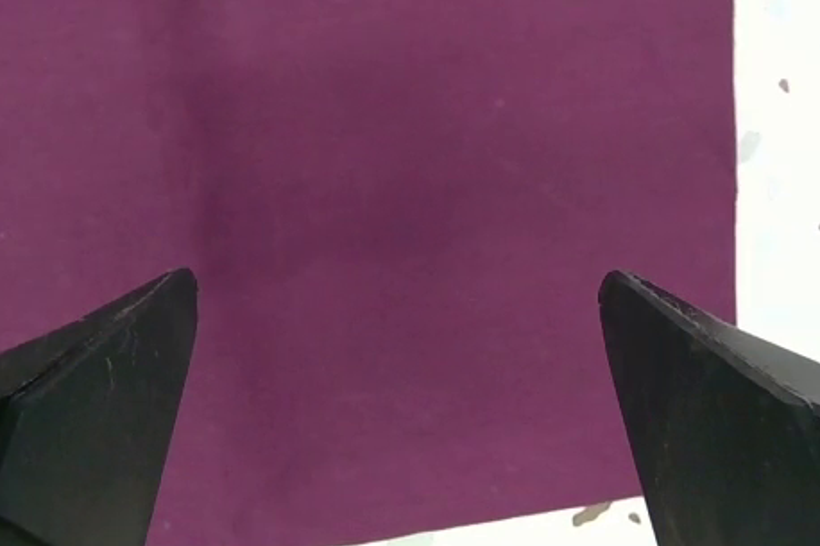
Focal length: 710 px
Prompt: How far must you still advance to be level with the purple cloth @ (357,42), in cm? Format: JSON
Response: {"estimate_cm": 9.5}

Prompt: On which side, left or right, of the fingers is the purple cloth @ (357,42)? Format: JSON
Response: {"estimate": "left"}

